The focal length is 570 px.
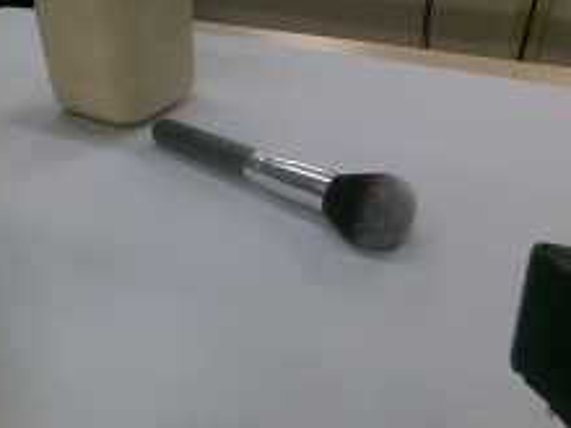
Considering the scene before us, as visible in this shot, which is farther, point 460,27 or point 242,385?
point 460,27

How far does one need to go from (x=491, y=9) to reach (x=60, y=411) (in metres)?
1.465

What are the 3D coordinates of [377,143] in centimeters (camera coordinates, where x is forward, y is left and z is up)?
(34.2, -5.1, 4.1)

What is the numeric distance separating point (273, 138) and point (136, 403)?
7.92 inches

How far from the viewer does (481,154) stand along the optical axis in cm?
33.3

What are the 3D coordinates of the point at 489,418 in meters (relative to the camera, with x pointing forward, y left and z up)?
(0.188, -0.062, -0.064)

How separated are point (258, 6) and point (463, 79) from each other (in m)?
1.345

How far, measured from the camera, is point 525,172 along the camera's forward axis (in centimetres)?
31.8

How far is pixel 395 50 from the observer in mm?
546

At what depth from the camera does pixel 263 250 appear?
0.839 ft

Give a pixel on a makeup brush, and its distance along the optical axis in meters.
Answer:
(286, 180), 0.282 meters

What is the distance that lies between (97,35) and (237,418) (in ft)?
0.783

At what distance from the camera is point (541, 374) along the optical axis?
96 mm

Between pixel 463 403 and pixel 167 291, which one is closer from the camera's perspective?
pixel 463 403

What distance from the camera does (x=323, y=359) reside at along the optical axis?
0.205m

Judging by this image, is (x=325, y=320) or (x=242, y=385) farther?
(x=325, y=320)

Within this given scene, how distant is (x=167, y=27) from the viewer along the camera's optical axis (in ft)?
1.137

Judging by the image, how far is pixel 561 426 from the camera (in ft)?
0.616
